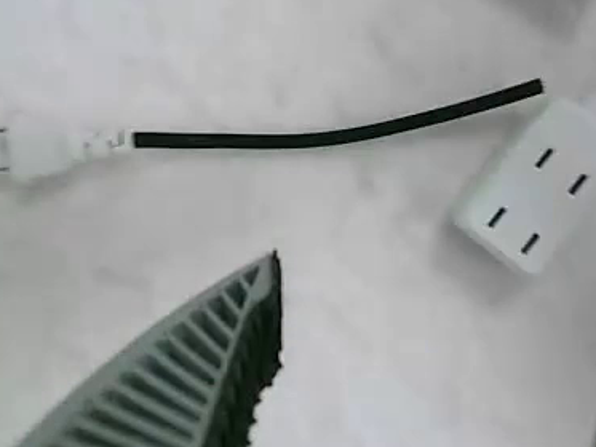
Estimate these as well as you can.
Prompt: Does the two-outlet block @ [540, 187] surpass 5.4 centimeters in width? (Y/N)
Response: N

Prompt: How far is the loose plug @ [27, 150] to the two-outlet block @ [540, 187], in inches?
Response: Just about 5.9 inches.

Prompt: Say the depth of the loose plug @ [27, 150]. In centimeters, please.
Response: Close to 21.6 centimeters.

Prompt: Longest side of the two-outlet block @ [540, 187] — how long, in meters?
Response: close to 0.048 meters

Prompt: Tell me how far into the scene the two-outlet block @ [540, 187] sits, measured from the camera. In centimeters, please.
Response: 20.5 centimeters from the camera.

